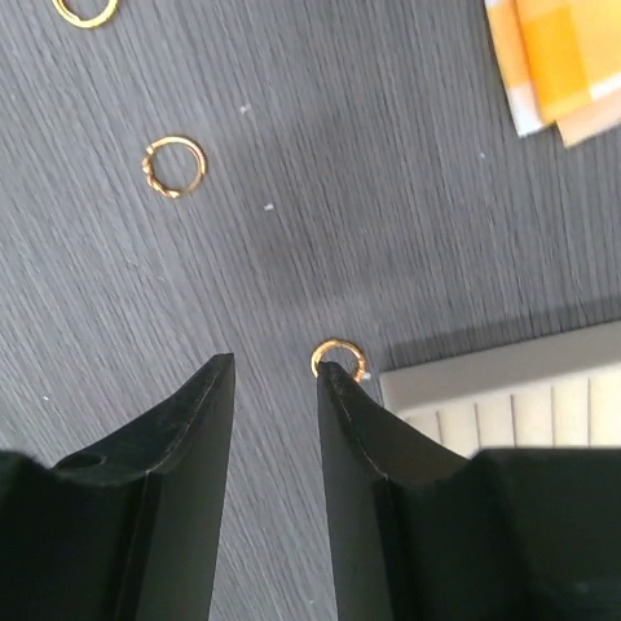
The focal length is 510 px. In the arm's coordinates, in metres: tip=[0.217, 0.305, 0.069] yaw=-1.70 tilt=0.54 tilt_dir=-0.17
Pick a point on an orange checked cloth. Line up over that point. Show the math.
Orange checked cloth: at (586, 65)
Going straight down, the gripper lands at: (272, 310)
Error right in the image ≈ 0.099 m
Error up in the image ≈ 0.087 m
Image right, in the arm's axes = (cos(yaw), sin(yaw)) = (cos(-1.70), sin(-1.70)) = (-0.129, -0.992)
Image up, in the arm's axes = (-sin(yaw), cos(yaw)) = (0.992, -0.129)
Move = error right × image right + error up × image up = 0.099 × (-0.129, -0.992) + 0.087 × (0.992, -0.129) = (0.074, -0.109) m
Goal = tip + move = (0.217, 0.305) + (0.074, -0.109) = (0.291, 0.196) m
Length of the move = √(0.074² + (-0.109)²) = 0.132 m
Lined up before moving (within 0.02 m)? 0.132 ≥ 0.02, so no
